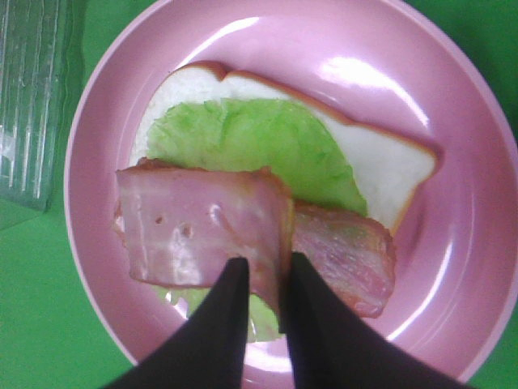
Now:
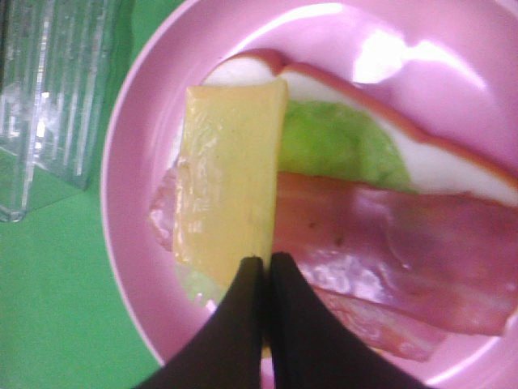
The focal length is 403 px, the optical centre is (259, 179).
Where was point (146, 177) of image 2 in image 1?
[108, 189]
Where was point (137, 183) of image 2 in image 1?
[99, 195]
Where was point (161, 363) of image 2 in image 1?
[137, 364]
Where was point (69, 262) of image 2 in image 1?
[32, 287]
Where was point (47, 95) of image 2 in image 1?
[3, 124]
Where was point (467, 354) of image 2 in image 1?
[411, 308]
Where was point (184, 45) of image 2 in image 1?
[135, 62]
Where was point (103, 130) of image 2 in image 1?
[60, 151]
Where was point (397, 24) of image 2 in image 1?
[319, 31]
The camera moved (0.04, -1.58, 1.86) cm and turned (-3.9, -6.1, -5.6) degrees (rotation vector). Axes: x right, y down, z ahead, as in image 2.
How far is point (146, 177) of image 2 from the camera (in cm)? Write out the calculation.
Same point in image 1: (108, 189)
Lens distortion: small
With the camera's turn undone = (108, 189) rotated by (3.9, 6.1, 5.6) degrees = (156, 149)
Disparity in y = 149 - 177 = -28 px
Pixels from centre = 149 - 179 = -30 px
Depth = (focal length * move down - pixels from centre * move ahead) / disparity = (403 * (-1.58) - (-30) * 1.86) / (-28) = (-636.74 - (-55.8)) / (-28) = -580.94 / (-28) = 20.7 cm
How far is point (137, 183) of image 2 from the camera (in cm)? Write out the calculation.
Same point in image 1: (99, 195)
Lens distortion: small
With the camera's turn undone = (99, 195) rotated by (3.9, 6.1, 5.6) degrees = (147, 154)
Disparity in y = 154 - 183 = -29 px
Pixels from centre = 154 - 179 = -25 px
Depth = (focal length * move down - pixels from centre * move ahead) / disparity = (403 * (-1.58) - (-25) * 1.86) / (-29) = (-636.74 - (-46.5)) / (-29) = -590.24 / (-29) = 20.4 cm
